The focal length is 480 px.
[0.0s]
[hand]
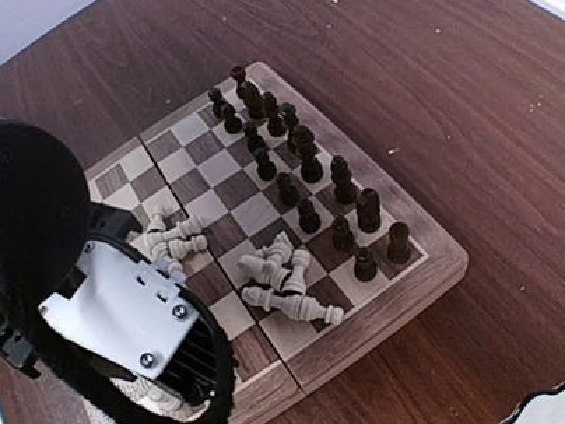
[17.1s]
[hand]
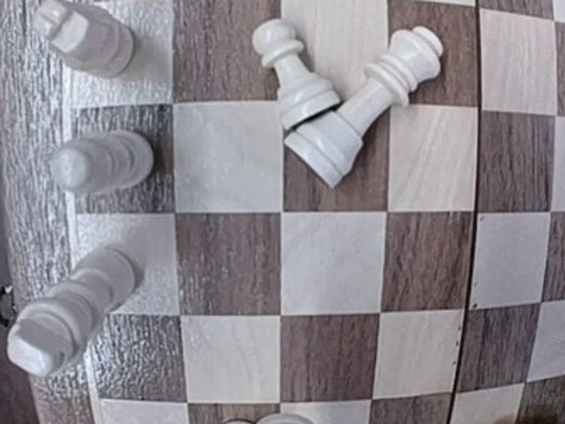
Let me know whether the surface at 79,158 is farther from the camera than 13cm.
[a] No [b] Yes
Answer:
a
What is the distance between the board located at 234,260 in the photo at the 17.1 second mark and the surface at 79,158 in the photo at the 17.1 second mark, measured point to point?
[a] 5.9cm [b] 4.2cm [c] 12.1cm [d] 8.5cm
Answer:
a
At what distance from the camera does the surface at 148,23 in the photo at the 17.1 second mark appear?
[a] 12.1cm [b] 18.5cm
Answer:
a
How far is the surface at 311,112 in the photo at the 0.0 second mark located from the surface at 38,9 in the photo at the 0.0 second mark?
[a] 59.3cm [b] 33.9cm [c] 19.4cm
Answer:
a
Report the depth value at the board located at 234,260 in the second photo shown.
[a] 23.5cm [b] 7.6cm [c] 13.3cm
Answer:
c
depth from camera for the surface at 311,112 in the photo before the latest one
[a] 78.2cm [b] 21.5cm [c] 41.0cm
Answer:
c
